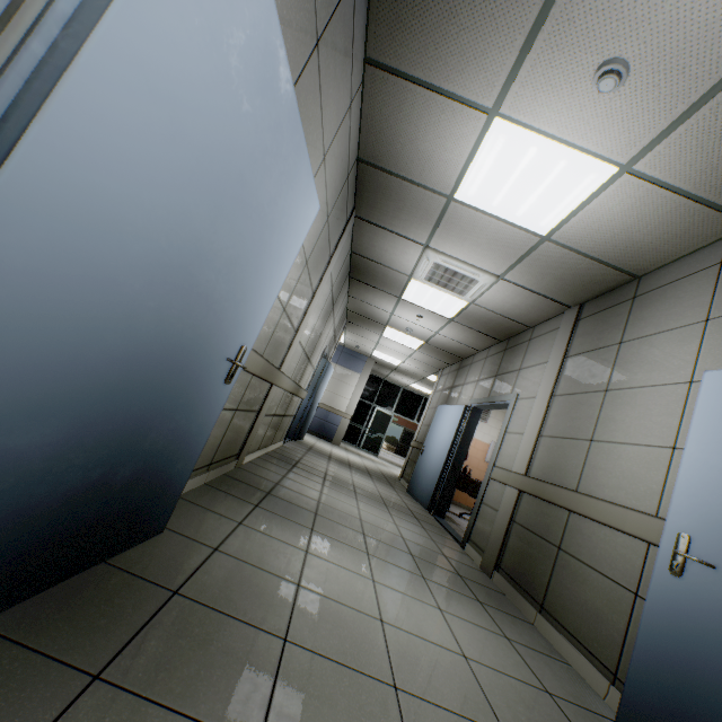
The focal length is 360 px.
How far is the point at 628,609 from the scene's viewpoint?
2.29 m

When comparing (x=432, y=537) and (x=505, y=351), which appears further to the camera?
(x=505, y=351)

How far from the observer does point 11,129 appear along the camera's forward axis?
26.2 inches

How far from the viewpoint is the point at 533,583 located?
321 cm

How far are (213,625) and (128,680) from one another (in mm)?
396

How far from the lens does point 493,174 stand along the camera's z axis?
3041 mm

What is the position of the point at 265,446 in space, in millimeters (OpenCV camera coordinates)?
(-1420, 1269, 5379)

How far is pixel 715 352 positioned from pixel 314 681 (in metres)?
3.06

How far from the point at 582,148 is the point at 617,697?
349cm

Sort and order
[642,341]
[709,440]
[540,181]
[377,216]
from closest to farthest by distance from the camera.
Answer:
[709,440] < [540,181] < [642,341] < [377,216]

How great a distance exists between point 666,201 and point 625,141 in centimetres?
64

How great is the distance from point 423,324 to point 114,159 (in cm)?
671

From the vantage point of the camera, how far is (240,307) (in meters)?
1.73

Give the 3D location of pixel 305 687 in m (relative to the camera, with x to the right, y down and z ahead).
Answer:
(-0.20, 1.18, 1.30)

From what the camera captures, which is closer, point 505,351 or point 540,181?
point 540,181

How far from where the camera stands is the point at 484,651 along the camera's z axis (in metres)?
2.15

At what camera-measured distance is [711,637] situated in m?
1.66

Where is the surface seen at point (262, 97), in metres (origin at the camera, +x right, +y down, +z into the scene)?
(-0.35, -0.93, 1.27)

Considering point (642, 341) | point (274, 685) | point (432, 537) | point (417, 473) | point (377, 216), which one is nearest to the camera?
point (274, 685)

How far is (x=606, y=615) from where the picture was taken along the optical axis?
242cm

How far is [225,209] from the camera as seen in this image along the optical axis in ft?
4.33

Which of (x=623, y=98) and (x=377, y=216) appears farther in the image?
(x=377, y=216)

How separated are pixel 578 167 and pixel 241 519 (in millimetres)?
3550
